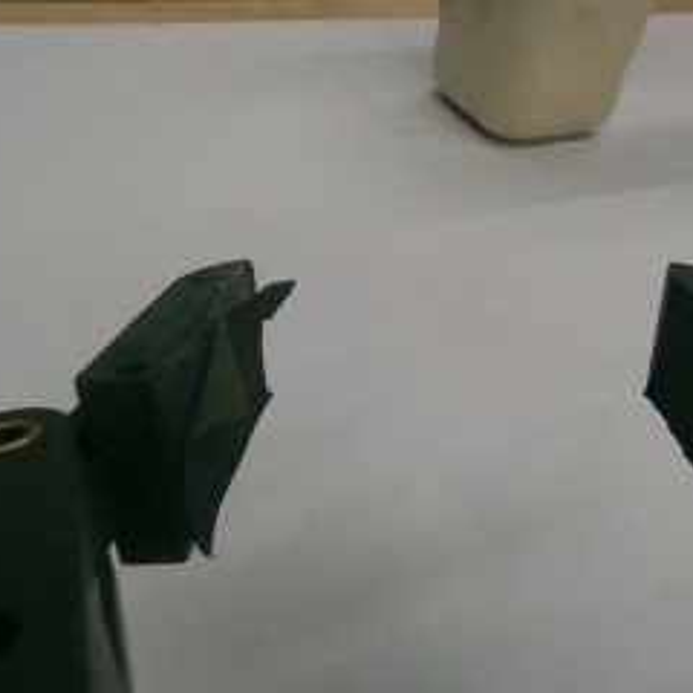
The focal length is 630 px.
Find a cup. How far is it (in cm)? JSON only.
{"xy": [544, 59], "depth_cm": 28.2}
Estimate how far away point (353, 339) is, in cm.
20.3
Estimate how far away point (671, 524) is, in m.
0.171
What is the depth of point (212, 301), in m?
0.092
